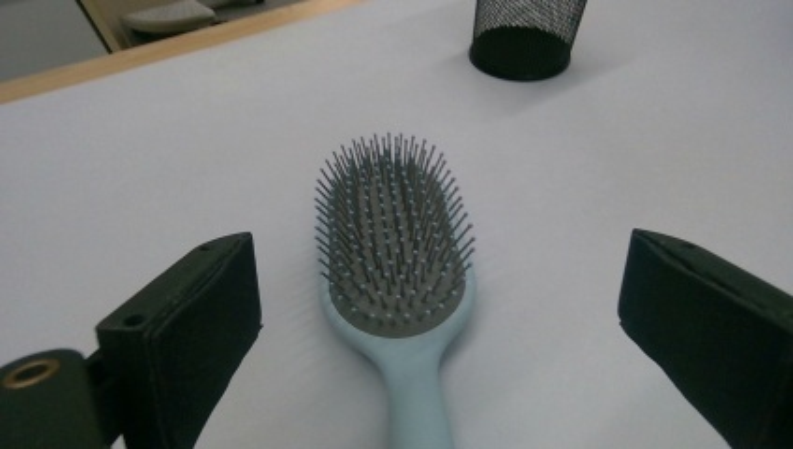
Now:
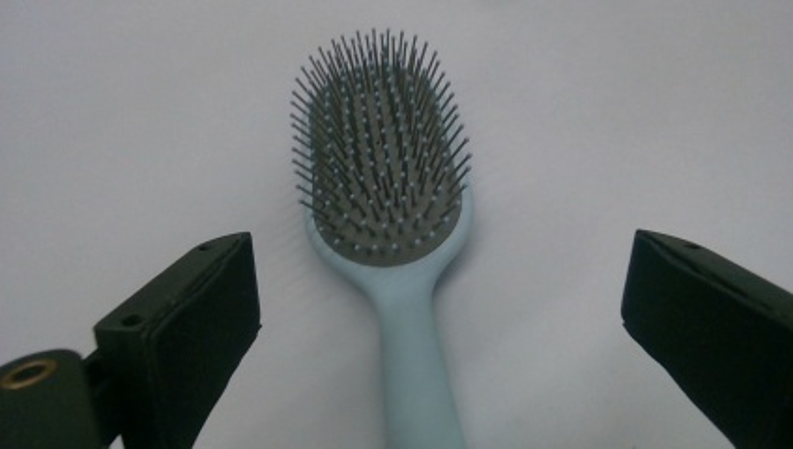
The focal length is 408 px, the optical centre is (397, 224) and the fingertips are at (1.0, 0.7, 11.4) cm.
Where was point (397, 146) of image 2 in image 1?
[408, 229]
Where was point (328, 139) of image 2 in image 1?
[349, 219]
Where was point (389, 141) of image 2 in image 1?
[403, 223]
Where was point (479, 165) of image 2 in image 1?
[480, 251]
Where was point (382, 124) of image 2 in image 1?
[396, 209]
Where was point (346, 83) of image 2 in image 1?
[365, 174]
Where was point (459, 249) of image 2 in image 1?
[463, 325]
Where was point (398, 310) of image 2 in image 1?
[406, 379]
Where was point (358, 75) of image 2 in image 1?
[375, 168]
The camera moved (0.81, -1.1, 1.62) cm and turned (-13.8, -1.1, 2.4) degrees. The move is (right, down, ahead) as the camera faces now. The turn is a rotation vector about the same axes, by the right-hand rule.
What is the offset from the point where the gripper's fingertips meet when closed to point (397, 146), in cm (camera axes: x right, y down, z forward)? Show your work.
Same point in image 1: (408, 229)
Lens distortion: small
Without the rotation = (408, 229) rotated by (13.8, 1.1, -2.4) degrees = (414, 128)
Shift in y = 128 − 146 = -18 px
Pixels from centre = 128 − 224 = -96 px
Depth = (focal length × move down − pixels from centre × move ahead) ÷ shift = (408 × (-1.1) − (-96) × 1.62) ÷ (-18) = (-448.8 − (-155.52)) ÷ (-18) = -293.28 ÷ (-18) = 16.3 cm
Right of the camera = (x − centre x) × depth ÷ focal length = (397 − 397) × 16.3 ÷ 408 = 0.0 cm
Down from the camera = (y − centre y) × depth ÷ focal length = (146 − 224) × 16.3 ÷ 408 = -3.1 cm
Offset = (right, down, depth) − fingertips = (0.0, -3.1, 16.3) − (1.0, 0.7, 11.4) = (-1.0, -3.8, 4.9) cm
Would the fingertips close on that exact spot? no
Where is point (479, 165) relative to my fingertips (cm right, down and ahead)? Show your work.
Same point in image 1: (480, 251)
Lens distortion: small
Without the rotation = (480, 251) rotated by (13.8, 1.1, -2.4) degrees = (488, 148)
Shift in y = 148 − 165 = -17 px
Pixels from centre = 148 − 224 = -76 px
Depth = (focal length × move down − pixels from centre × move ahead) ÷ shift = (408 × (-1.1) − (-76) × 1.62) ÷ (-17) = (-448.8 − (-123.12)) ÷ (-17) = -325.68 ÷ (-17) = 19.2 cm
Right of the camera = (x − centre x) × depth ÷ focal length = (479 − 397) × 19.2 ÷ 408 = 3.9 cm
Down from the camera = (y − centre y) × depth ÷ focal length = (165 − 224) × 19.2 ÷ 408 = -2.8 cm
Offset = (right, down, depth) − fingertips = (3.9, -2.8, 19.2) − (1.0, 0.7, 11.4) = (2.9, -3.5, 7.8) cm
Would the fingertips close on that exact spot? no
